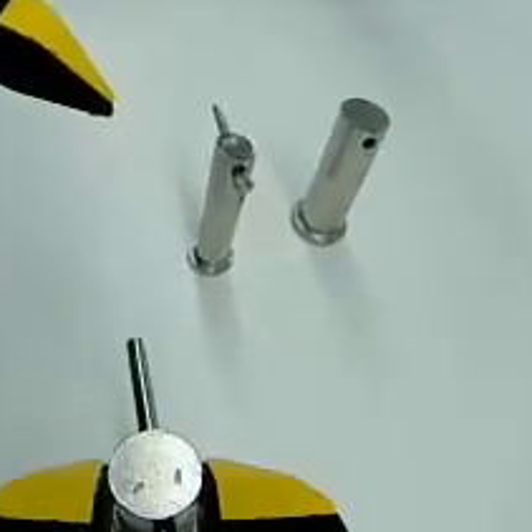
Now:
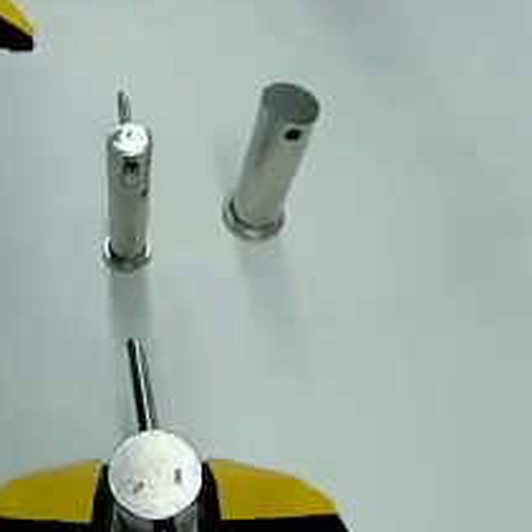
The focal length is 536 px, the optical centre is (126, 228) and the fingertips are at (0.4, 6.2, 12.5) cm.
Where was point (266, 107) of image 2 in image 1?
[345, 118]
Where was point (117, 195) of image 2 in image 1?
[216, 199]
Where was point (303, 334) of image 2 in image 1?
[375, 327]
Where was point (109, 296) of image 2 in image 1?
[198, 299]
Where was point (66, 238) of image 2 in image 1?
[129, 245]
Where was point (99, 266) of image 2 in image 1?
[184, 270]
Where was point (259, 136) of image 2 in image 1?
[334, 144]
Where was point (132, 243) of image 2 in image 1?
[219, 247]
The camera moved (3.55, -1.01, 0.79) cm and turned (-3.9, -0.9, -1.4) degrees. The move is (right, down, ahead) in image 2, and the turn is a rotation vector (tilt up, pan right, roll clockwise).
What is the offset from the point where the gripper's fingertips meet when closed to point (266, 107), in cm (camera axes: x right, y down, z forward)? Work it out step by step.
In image 1: (345, 118)
Lens distortion: too large to triangulate
Depth ~ 16.1 cm
Right of the camera ~ 4.4 cm
Down from the camera ~ -3.8 cm
From the fingertips = (right, down, depth) - fingertips = (4.4, -3.8, 16.1) - (0.4, 6.2, 12.5) = (4.0, -10.0, 3.6) cm
Would the fingertips close on that exact spot? no
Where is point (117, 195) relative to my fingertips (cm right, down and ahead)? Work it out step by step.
In image 1: (216, 199)
Lens distortion: small
Without the rotation = (216, 199) rotated by (3.9, 0.9, 1.4) degrees = (226, 164)
Disparity in x = 226 - 117 = 109 px
Pixels from centre = 226 - 126 = 100 px
Depth = (focal length * move right - pixels from centre * move ahead) / disparity = (536 * 3.55 - 100 * 0.79) / 109 = (1902.8 - 79) / 109 = 1823.8 / 109 = 16.7 cm
Right of the camera = (x - centre x) * depth / focal length = (117 - 126) * 16.7 / 536 = -0.3 cm
Down from the camera = (y - centre y) * depth / focal length = (195 - 228) * 16.7 / 536 = -1.0 cm
From the fingertips = (right, down, depth) - fingertips = (-0.3, -1.0, 16.7) - (0.4, 6.2, 12.5) = (-0.7, -7.2, 4.2) cm
Would the fingertips close on that exact spot? no
